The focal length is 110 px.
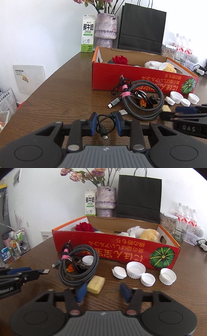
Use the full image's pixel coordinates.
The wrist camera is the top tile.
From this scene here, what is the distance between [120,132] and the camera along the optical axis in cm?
9.7

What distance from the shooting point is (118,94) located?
263mm

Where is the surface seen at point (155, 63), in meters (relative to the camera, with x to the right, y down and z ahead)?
(0.199, -0.080, 0.388)

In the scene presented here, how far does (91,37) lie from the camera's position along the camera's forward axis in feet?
1.993

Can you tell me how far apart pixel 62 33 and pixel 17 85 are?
2.572 feet

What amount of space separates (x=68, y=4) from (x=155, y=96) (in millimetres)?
762

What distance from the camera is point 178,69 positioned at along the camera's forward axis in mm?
362

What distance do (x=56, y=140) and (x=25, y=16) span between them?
3.350 feet

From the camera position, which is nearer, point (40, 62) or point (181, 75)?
point (181, 75)

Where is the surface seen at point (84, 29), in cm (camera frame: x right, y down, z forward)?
(-10.9, -31.6, 57.7)

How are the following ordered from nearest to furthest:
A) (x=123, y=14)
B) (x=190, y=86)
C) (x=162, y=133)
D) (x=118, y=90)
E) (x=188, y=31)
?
(x=162, y=133), (x=118, y=90), (x=190, y=86), (x=123, y=14), (x=188, y=31)

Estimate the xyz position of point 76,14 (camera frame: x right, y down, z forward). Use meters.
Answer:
(-0.181, -0.467, 0.625)

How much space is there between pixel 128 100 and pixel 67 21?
0.702m

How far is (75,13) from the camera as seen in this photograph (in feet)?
2.036

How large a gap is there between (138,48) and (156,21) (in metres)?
0.203

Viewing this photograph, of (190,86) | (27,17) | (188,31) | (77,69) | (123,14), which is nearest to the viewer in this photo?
(190,86)

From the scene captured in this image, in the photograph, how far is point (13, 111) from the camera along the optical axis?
0.968 meters

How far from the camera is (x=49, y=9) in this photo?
603mm

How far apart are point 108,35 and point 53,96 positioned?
1.522 feet

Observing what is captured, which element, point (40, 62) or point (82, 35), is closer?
point (82, 35)

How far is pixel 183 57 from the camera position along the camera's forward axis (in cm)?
53.3

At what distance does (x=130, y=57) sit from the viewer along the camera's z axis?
45.5 centimetres

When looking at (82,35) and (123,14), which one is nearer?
(123,14)
